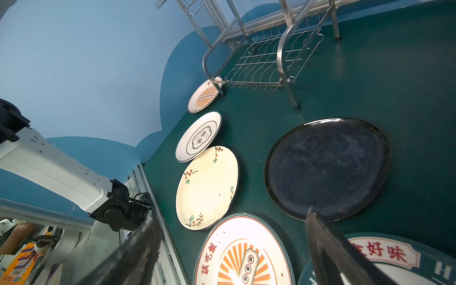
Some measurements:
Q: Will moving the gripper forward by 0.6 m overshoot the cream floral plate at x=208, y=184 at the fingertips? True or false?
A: True
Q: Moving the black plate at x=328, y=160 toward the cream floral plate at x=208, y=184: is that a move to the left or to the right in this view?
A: Left
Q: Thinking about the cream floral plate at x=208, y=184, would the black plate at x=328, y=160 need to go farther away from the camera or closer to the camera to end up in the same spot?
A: Farther
